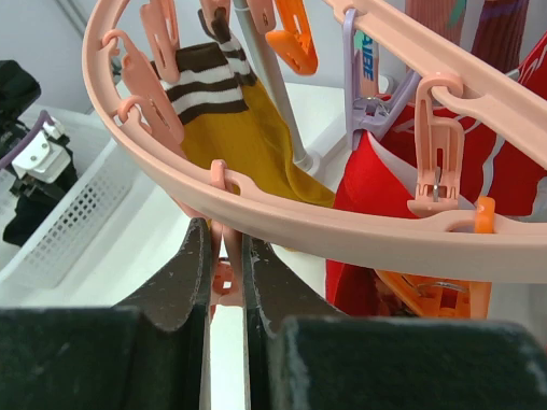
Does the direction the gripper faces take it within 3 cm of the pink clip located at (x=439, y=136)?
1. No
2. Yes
1. No
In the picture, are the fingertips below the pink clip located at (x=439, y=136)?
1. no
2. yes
2. yes
